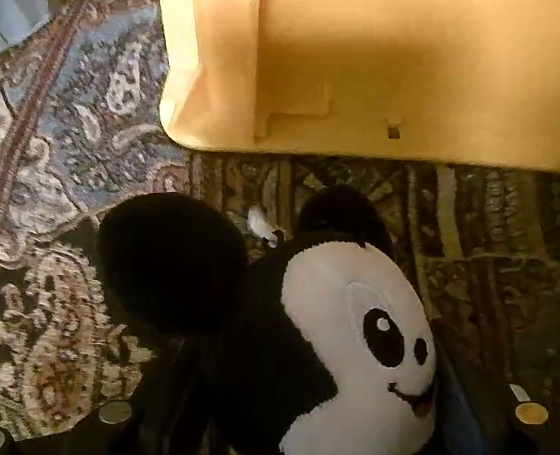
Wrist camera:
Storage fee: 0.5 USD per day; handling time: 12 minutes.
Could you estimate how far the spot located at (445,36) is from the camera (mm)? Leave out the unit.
141
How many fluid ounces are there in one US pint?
16 fluid ounces.
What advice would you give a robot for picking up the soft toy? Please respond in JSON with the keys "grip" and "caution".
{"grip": "Close gently around the widest part of the head", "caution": "Avoid pulling on the ears, as this may strain the seams"}
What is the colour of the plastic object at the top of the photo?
Yellow-orange.
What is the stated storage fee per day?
The stated storage fee is 0.5 USD per day.
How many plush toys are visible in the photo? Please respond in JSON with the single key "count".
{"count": 1}
